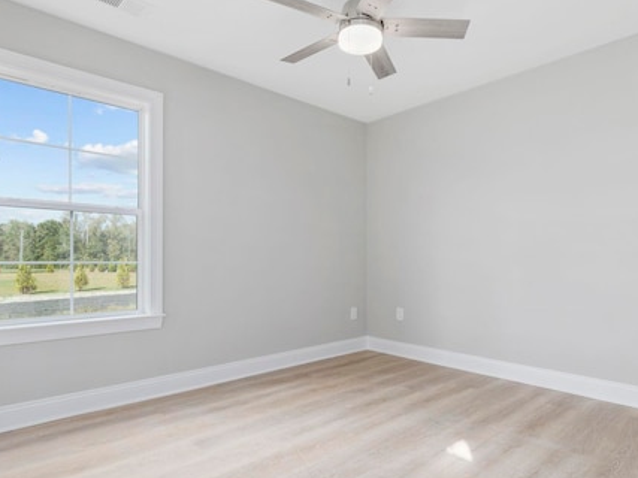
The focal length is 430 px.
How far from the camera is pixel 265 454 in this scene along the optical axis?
219 centimetres

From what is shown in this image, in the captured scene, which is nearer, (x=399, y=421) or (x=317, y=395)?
(x=399, y=421)

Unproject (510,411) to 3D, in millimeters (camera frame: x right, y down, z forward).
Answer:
(1276, 1150, 2701)

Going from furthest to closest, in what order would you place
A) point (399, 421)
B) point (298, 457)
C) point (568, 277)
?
point (568, 277) > point (399, 421) > point (298, 457)

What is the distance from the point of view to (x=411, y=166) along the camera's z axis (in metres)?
4.30

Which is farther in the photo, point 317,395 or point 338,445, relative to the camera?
point 317,395

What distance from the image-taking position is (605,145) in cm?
296

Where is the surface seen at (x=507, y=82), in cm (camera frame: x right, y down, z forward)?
(157, -129, 355)

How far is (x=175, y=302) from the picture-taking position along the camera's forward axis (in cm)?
331

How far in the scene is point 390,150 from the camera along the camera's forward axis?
14.8 feet

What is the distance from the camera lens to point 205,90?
139 inches

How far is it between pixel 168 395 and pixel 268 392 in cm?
73

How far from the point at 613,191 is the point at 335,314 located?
2.66m

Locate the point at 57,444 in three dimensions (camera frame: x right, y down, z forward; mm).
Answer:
(-1425, 1132, 2369)

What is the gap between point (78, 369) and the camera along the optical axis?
2845 millimetres

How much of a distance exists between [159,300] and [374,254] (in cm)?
231

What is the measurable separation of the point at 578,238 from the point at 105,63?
356cm

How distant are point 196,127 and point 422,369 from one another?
9.18ft

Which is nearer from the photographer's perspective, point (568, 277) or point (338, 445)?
point (338, 445)

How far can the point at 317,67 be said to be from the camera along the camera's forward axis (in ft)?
11.4

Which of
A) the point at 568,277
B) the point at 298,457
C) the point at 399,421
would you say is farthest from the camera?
the point at 568,277

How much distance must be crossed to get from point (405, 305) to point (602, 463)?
241 centimetres

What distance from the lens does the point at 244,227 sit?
373 centimetres
